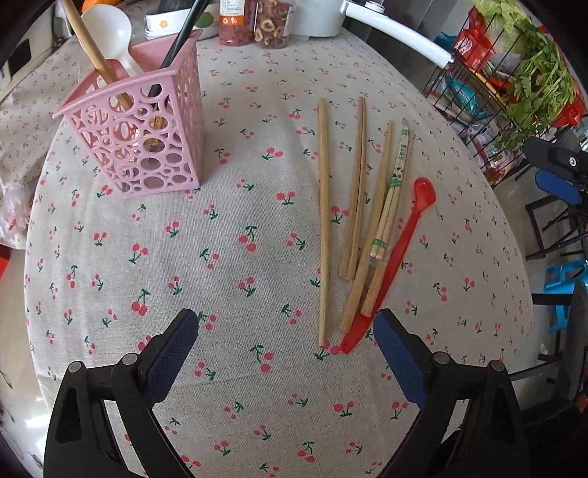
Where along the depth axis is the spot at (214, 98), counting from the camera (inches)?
7.6 in
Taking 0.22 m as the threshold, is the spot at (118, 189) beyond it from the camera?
no
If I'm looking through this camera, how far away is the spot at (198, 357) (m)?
0.120 m
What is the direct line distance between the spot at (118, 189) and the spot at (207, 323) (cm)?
11.9 cm
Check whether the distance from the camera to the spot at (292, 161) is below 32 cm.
yes
